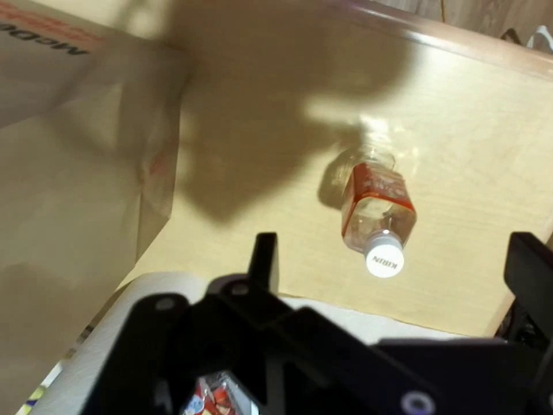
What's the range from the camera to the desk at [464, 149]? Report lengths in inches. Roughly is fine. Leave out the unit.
19

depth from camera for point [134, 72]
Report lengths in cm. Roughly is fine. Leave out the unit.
38

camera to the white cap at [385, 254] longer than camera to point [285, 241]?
no

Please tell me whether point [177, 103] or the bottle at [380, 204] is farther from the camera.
point [177, 103]

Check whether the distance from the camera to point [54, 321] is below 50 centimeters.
yes

